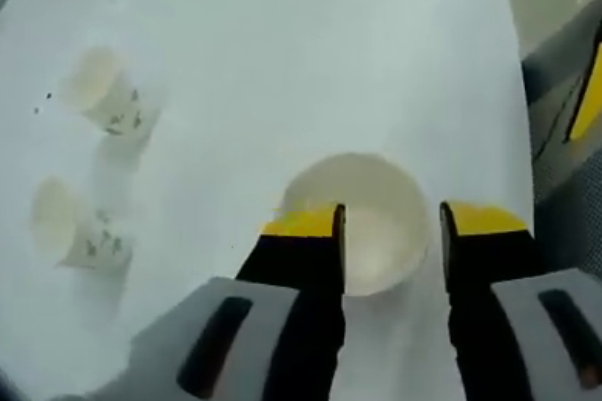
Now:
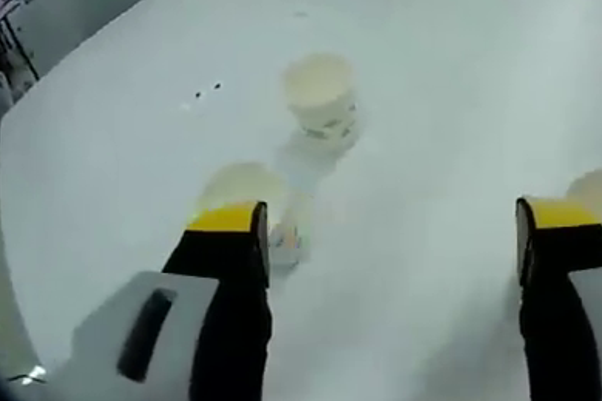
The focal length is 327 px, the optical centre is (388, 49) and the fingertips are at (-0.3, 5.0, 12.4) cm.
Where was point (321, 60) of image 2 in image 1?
[94, 56]
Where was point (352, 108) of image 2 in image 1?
[135, 98]
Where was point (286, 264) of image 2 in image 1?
[114, 271]
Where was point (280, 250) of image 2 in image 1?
[98, 258]
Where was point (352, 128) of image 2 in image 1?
[142, 118]
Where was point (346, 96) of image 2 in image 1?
[118, 89]
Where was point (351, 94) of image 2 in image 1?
[125, 85]
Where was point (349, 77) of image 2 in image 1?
[117, 69]
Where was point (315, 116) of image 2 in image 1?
[98, 116]
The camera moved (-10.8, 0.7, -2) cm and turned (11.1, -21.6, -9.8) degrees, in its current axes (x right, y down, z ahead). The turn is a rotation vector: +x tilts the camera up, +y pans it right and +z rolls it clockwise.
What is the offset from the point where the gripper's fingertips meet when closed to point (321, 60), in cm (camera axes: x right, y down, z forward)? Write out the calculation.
In image 1: (94, 56)
Lens distortion: too large to triangulate
Depth ≈ 31.8 cm
Right of the camera = (x − centre x) × depth ÷ focal length = (321 − 388) × 31.8 ÷ 327 = -6.5 cm
Down from the camera = (y − centre y) × depth ÷ focal length = (60 − 49) × 31.8 ÷ 327 = 1.1 cm
From the fingertips = (right, down, depth) − fingertips = (-6.5, 1.1, 31.8) − (-0.3, 5.0, 12.4) = (-6.2, -3.9, 19.4) cm
Between the fingers? no
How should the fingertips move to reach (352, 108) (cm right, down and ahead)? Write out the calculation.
In image 1: (135, 98)
Lens distortion: too large to triangulate
Depth ≈ 31.0 cm
Right of the camera = (x − centre x) × depth ÷ focal length = (352 − 388) × 31.0 ÷ 327 = -3.4 cm
Down from the camera = (y − centre y) × depth ÷ focal length = (108 − 49) × 31.0 ÷ 327 = 5.6 cm
From the fingertips = (right, down, depth) − fingertips = (-3.4, 5.6, 31.0) − (-0.3, 5.0, 12.4) = (-3.1, 0.6, 18.6) cm
Between the fingers? no
